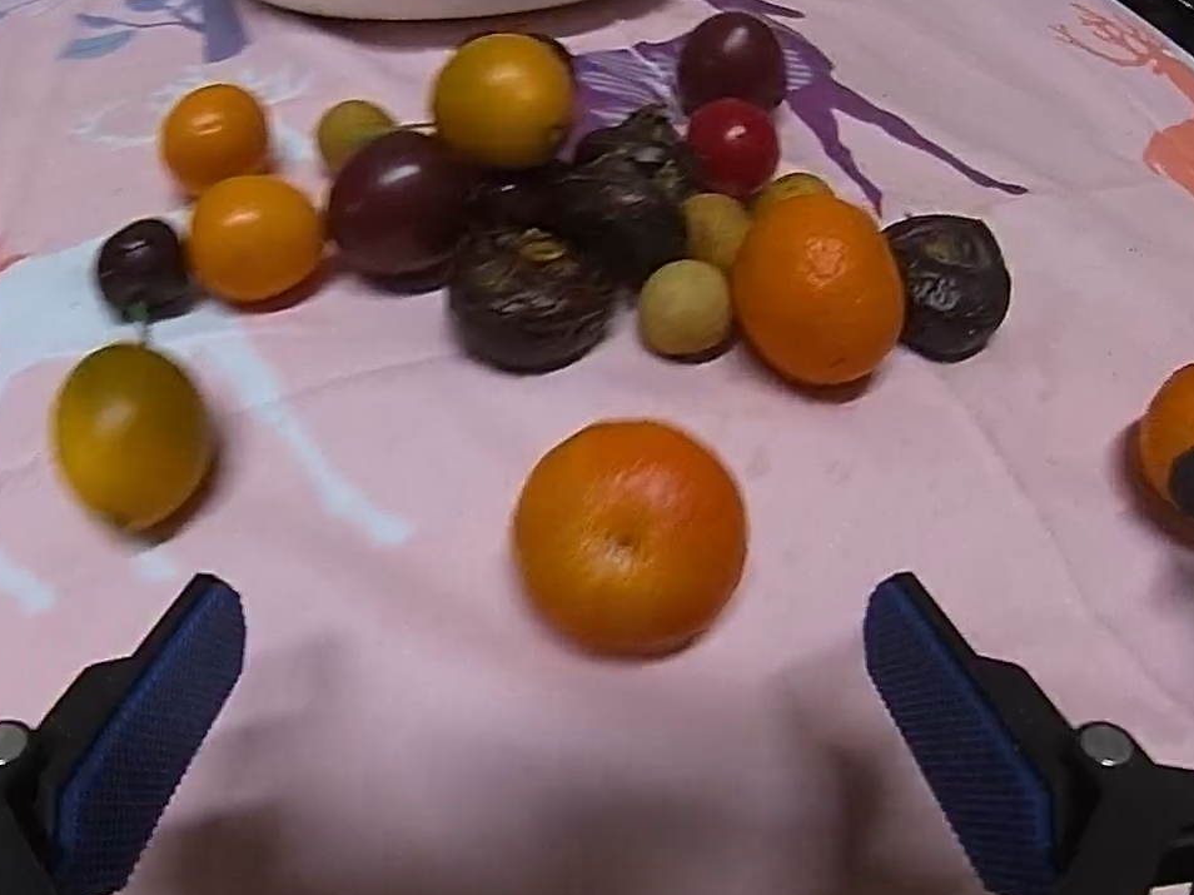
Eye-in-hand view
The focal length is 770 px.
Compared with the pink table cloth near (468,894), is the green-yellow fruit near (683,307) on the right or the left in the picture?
right
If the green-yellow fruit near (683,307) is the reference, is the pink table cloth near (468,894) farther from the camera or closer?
closer
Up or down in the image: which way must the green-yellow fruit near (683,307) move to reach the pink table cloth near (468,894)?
down
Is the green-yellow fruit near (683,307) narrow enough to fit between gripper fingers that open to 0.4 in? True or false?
false
